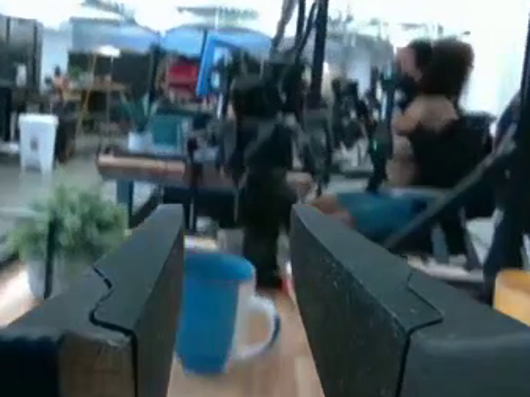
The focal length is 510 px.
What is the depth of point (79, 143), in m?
5.735
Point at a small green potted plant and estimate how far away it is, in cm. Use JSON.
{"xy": [88, 220], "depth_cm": 62.1}
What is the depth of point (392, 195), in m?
2.156
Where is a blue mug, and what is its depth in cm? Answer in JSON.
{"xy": [220, 302], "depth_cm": 47.8}
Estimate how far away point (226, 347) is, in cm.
48.6
